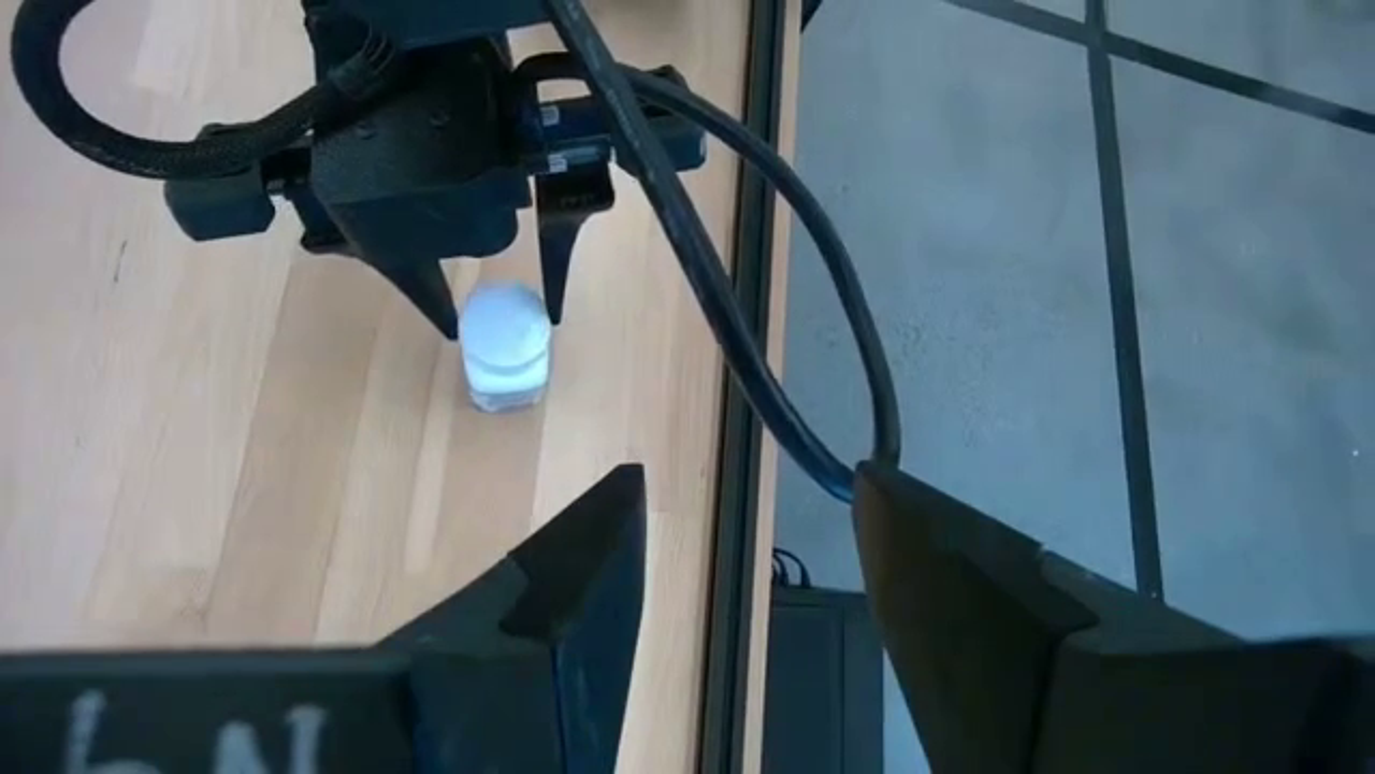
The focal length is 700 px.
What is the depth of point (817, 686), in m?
0.719
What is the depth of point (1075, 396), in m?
1.494
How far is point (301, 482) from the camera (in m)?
0.341
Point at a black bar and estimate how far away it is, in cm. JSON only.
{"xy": [753, 267], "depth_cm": 42.5}
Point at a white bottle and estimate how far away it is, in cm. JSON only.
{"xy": [503, 321], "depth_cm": 30.3}
